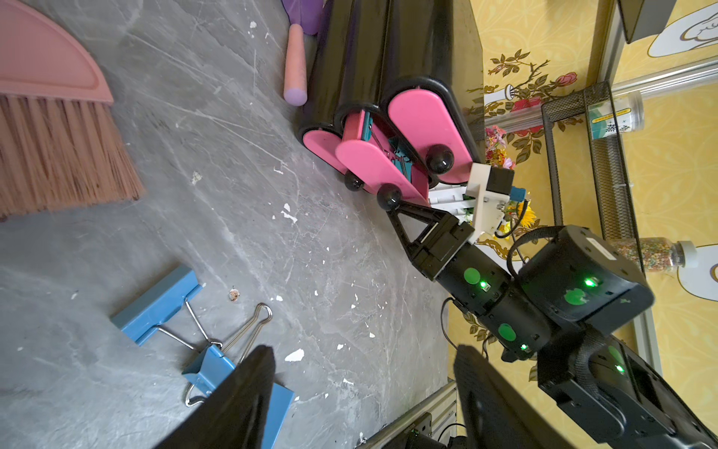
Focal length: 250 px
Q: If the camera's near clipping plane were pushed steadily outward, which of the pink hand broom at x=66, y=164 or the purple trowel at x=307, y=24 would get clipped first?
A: the pink hand broom
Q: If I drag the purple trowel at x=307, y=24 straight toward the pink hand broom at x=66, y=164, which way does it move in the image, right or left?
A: left
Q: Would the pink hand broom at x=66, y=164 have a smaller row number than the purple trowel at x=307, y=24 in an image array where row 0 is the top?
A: no
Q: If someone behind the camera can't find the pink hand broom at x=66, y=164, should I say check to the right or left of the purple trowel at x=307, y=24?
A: left
